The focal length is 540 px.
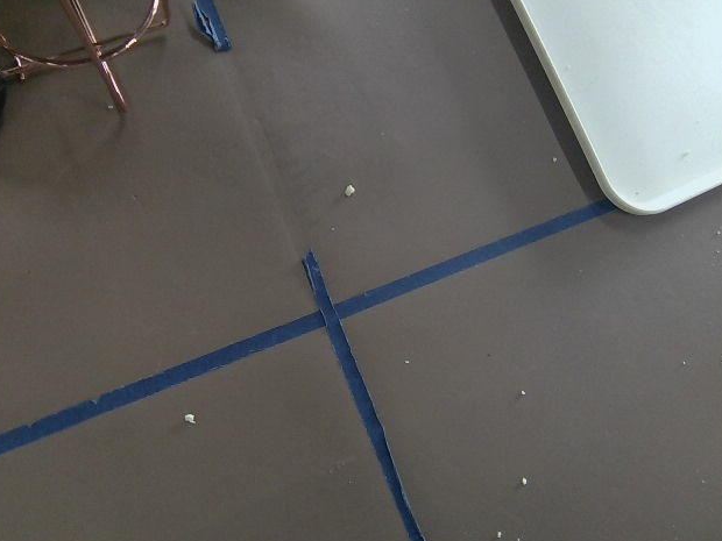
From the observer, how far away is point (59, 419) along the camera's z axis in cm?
28.1

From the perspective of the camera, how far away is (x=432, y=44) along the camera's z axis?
0.368m

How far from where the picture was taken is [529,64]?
38.2 centimetres

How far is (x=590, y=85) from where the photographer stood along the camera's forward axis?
389mm

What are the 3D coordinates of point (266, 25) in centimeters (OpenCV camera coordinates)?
(-6.0, -15.6, 34.3)

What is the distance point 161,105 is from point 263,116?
0.060 metres

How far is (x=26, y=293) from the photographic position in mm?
287

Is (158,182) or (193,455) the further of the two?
(158,182)

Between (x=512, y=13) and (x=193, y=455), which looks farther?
(x=512, y=13)

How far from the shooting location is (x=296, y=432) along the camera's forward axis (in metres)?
0.305

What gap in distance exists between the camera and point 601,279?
36.6 cm

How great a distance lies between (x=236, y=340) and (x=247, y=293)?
0.089 feet

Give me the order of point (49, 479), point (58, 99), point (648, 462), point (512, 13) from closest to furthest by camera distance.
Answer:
point (49, 479)
point (58, 99)
point (648, 462)
point (512, 13)

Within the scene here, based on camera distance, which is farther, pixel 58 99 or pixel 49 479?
pixel 58 99

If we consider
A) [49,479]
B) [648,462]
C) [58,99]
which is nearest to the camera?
[49,479]

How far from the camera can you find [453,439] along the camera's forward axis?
0.325m

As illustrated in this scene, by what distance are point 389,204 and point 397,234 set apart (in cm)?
2.0

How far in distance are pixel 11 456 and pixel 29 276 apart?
93 millimetres

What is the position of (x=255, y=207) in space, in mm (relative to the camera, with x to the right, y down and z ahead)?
(-63, -37, 322)

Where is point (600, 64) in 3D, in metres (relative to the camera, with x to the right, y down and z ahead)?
(0.173, -0.149, 0.394)

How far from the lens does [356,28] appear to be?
357 mm

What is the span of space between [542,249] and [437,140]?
0.100 m

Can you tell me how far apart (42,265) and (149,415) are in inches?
3.93
